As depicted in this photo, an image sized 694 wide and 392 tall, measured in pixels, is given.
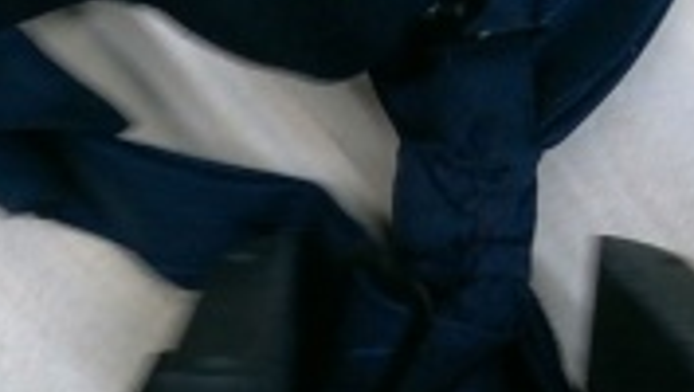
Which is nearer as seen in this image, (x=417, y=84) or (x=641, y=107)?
(x=417, y=84)

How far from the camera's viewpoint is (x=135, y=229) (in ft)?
0.304

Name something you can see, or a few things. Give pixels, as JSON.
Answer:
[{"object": "navy bow tie", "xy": [460, 194]}]

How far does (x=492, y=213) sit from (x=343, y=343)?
0.021 m

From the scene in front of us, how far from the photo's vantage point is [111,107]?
9.3cm

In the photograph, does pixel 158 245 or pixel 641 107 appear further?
pixel 641 107

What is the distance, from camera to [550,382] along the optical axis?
0.094 m

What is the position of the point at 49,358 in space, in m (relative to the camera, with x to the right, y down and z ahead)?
(-0.037, 0.020, 0.105)

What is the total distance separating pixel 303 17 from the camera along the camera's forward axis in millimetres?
98

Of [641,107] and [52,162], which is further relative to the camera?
[641,107]

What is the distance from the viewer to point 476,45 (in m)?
0.092

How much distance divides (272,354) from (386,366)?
0.022m

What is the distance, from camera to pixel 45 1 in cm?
9.1

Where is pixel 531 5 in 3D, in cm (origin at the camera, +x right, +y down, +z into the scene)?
(2.0, -2.0, 9.3)

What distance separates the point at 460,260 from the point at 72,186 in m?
0.043

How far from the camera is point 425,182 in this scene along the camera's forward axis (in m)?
0.092

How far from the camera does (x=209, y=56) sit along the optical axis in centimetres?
10.7

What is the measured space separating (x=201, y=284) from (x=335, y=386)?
18mm
